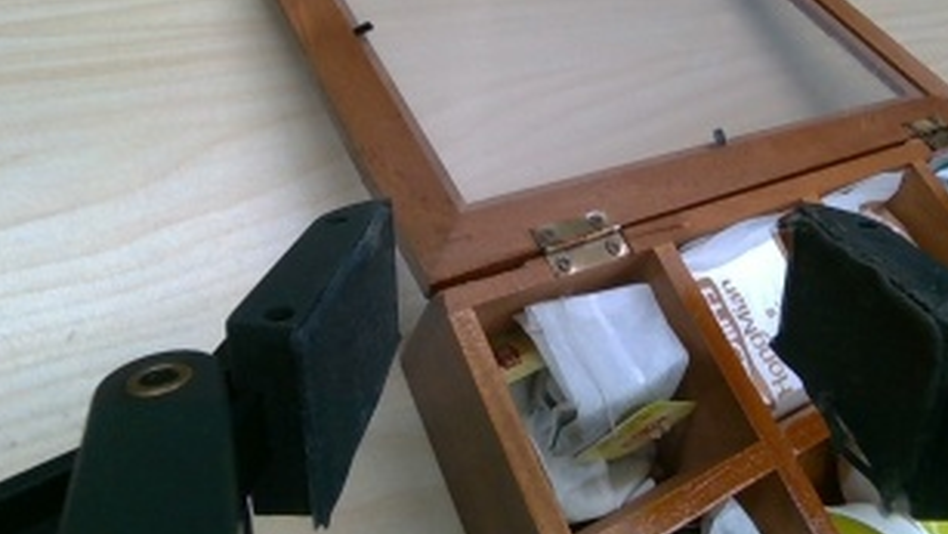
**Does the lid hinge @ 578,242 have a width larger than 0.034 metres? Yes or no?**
No.

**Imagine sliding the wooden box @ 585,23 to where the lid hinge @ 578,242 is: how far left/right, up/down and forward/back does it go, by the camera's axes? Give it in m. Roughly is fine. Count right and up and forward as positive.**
[-0.01, -0.09, -0.13]

